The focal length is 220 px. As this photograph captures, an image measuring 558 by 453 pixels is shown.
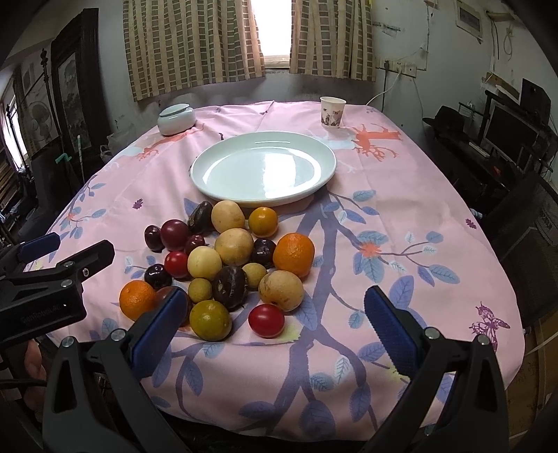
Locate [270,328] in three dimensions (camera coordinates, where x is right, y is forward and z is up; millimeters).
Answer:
(-5, 168, -86)

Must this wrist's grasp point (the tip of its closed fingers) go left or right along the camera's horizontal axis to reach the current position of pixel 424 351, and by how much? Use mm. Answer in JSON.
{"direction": "right", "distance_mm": 53}

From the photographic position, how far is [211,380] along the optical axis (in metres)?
0.132

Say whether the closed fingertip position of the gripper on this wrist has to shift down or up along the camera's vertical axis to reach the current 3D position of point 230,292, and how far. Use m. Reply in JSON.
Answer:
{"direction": "down", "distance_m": 0.024}

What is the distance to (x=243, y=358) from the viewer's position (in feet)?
0.473

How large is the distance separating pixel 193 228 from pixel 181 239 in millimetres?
23

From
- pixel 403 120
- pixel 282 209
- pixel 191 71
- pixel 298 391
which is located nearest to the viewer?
pixel 298 391

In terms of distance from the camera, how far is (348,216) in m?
0.288

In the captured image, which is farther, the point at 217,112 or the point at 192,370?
the point at 217,112

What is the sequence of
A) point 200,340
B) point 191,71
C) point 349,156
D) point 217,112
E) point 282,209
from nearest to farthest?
point 200,340 → point 282,209 → point 349,156 → point 217,112 → point 191,71

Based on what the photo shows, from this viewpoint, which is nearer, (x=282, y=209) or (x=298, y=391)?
(x=298, y=391)

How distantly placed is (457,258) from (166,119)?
2.627 feet

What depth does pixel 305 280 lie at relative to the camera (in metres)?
0.226

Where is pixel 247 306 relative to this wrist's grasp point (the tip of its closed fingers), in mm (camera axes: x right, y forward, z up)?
(-30, 73, -42)

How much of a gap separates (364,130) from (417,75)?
3.210 ft

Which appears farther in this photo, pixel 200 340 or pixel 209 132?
pixel 209 132

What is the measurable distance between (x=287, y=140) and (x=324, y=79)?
0.920m

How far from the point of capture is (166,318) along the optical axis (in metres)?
0.082

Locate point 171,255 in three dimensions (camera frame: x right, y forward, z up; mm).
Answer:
(-115, 216, -31)

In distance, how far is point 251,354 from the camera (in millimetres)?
148

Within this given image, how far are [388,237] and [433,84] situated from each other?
1384mm

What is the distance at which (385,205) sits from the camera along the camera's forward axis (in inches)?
11.64

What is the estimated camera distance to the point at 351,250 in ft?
0.808

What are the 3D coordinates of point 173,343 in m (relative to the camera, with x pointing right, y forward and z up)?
(-0.091, 0.154, -0.102)

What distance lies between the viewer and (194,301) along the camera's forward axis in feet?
0.644

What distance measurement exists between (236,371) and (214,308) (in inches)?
2.28

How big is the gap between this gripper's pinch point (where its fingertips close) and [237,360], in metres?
0.076
